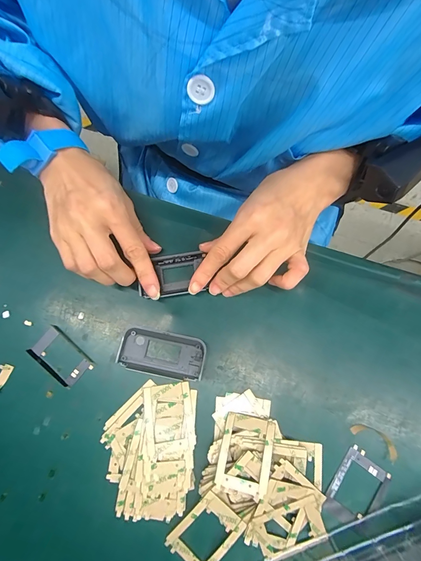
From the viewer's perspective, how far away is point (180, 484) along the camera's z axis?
231 millimetres

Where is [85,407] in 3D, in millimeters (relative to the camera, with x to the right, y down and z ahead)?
(-109, 111, 250)

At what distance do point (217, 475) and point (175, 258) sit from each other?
18.4 centimetres

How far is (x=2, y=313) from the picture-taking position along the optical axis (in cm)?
27.0

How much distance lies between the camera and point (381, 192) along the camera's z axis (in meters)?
0.23

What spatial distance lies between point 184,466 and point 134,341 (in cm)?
11.0

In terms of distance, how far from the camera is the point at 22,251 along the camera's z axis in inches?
11.46

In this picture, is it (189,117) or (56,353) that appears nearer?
(189,117)

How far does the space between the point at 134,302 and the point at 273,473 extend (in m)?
0.18

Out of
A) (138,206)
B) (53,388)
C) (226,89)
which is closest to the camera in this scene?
(226,89)

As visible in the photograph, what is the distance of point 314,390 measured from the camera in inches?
10.04

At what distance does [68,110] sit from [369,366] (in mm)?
365

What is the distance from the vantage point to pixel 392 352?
0.27m

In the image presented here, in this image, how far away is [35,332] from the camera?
0.875 ft

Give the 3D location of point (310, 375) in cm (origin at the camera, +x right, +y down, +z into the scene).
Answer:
(9.0, 8.5, 25.9)

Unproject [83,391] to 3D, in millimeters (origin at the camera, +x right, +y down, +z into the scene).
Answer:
(-112, 98, 254)

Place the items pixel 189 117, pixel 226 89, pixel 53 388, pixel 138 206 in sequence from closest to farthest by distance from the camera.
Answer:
pixel 226 89 → pixel 189 117 → pixel 53 388 → pixel 138 206

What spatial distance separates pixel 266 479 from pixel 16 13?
0.46 metres

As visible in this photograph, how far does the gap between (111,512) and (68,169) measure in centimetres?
28.7

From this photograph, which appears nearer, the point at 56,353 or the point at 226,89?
the point at 226,89

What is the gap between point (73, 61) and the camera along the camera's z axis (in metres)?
0.25

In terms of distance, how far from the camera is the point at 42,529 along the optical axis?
232mm

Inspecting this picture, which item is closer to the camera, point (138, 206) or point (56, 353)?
point (56, 353)
